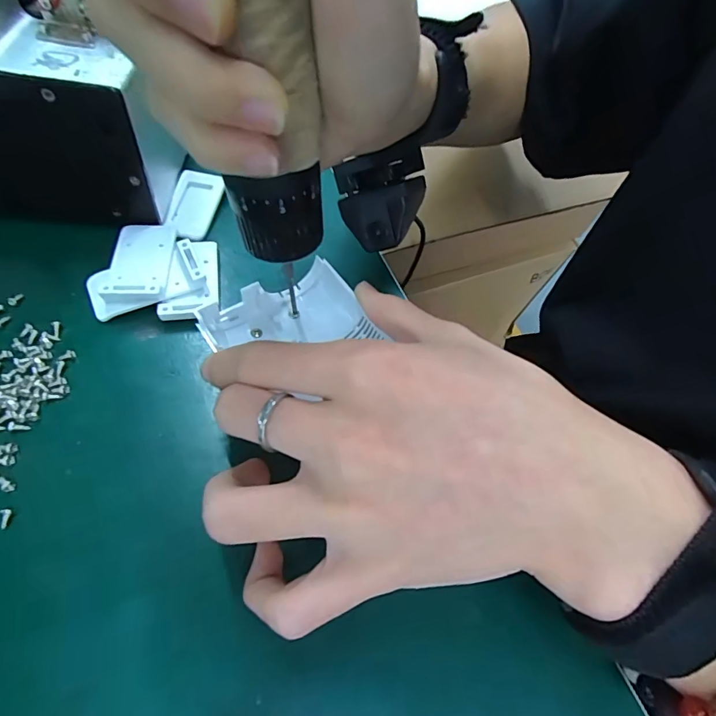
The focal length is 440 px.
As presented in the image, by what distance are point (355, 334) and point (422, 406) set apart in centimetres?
9.0

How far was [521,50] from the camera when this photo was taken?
250mm

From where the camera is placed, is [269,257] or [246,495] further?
[269,257]

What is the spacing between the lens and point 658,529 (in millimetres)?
122

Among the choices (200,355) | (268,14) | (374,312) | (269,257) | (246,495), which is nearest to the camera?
(268,14)

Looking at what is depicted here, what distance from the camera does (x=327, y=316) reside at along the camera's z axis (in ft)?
0.709

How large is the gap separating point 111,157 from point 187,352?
0.335ft

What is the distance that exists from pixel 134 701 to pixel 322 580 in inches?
3.01

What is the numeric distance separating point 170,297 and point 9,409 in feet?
0.271

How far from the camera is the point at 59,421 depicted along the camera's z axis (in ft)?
0.614

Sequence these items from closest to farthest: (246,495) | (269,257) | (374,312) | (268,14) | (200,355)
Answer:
(268,14) → (246,495) → (269,257) → (374,312) → (200,355)

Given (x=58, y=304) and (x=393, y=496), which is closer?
(x=393, y=496)

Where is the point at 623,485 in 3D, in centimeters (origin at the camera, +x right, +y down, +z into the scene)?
(7.4, 3.6, 12.3)

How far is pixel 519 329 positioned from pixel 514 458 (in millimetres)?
1101

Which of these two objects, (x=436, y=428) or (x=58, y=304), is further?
(x=58, y=304)

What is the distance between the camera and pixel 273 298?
0.218 metres

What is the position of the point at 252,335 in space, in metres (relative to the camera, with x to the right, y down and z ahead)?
(-0.050, -0.011, 0.209)

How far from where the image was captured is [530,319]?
110.7cm

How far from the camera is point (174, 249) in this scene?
0.234 meters

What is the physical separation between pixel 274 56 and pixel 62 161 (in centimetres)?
15.8

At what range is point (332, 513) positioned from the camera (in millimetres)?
131

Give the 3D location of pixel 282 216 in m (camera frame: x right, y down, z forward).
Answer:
(-0.027, -0.050, 0.155)

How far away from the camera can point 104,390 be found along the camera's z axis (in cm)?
19.7
